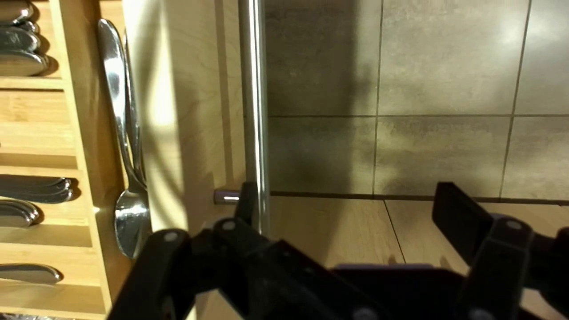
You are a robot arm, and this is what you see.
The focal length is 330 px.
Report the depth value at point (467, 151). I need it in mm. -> Looks like 904mm.
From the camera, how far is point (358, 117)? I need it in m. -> It's roughly 0.920m from the lens.
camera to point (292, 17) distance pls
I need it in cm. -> It's 86.9cm away.
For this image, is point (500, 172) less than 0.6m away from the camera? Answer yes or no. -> no
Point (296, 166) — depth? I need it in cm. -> Looks like 98.5cm.
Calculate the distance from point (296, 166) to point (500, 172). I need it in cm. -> Just about 57.0cm.
